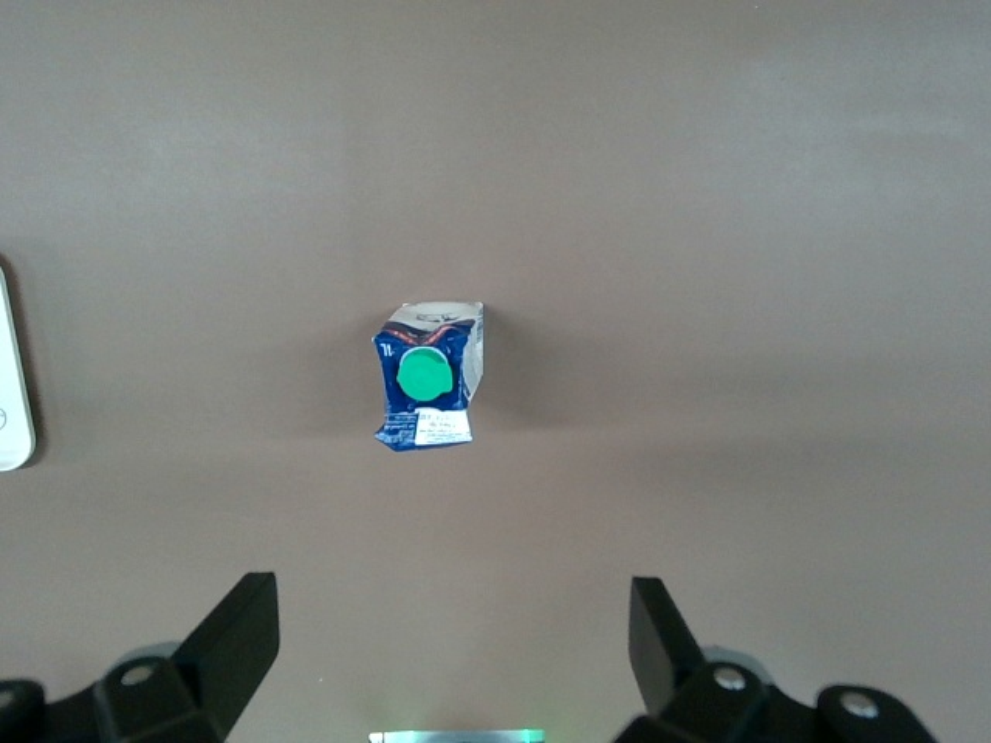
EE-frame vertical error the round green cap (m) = up: 0.037
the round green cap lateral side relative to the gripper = left
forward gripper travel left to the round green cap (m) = 0.213
